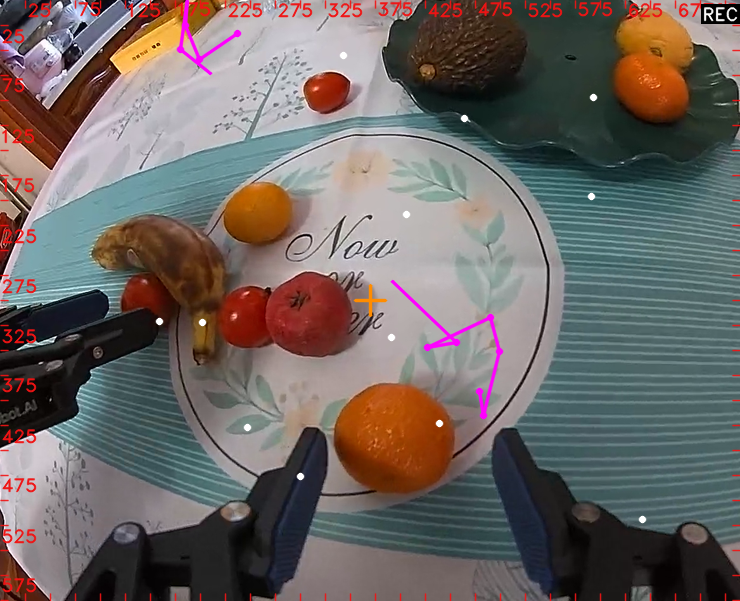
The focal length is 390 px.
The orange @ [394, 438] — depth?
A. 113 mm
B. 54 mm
A
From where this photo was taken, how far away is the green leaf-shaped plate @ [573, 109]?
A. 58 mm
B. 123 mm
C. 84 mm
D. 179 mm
D
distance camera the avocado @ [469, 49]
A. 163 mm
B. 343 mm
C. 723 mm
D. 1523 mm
A
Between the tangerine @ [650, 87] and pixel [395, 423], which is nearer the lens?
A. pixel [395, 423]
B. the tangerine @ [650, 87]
A
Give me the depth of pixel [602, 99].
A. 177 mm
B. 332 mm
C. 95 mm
A
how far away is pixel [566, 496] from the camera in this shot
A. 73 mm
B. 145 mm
A
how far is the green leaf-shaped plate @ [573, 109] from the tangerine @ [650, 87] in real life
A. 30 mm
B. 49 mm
B
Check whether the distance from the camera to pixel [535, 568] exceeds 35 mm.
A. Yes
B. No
A
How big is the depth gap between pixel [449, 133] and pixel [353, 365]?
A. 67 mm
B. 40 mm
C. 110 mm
B
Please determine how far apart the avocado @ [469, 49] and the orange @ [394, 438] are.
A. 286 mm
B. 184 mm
B
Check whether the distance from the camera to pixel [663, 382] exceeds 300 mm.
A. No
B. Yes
A
